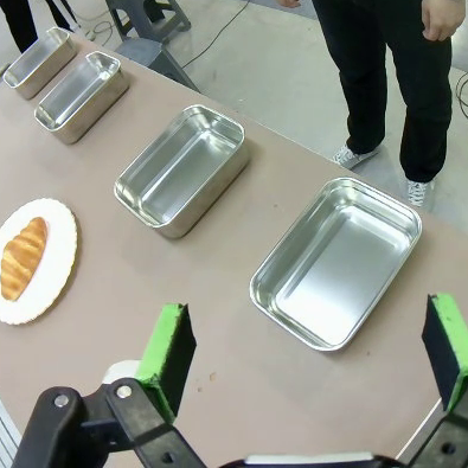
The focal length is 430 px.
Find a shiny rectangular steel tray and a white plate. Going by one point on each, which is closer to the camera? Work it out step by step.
Shiny rectangular steel tray: pixel (328, 271), depth ≈ 50.5 cm
White plate: pixel (55, 267), depth ≈ 58.3 cm
Compare the depths: 50.5 < 58.3
Closer to the camera: shiny rectangular steel tray
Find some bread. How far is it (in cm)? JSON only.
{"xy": [23, 251], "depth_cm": 58.5}
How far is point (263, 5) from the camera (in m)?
2.365
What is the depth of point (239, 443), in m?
0.419
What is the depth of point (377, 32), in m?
1.074
